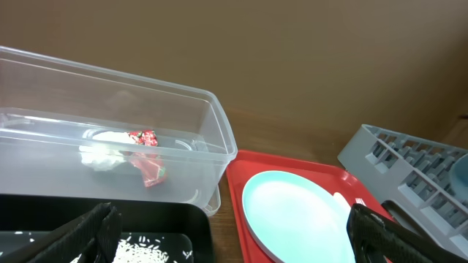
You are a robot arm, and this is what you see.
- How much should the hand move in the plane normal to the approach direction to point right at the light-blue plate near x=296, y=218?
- 9.4 cm to the right / 20.2 cm down
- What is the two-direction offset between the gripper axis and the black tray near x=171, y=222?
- 7.1 cm to the left / 13.6 cm down
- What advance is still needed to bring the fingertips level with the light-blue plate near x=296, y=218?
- 19.3 cm
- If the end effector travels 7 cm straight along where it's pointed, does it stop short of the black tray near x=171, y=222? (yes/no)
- Yes
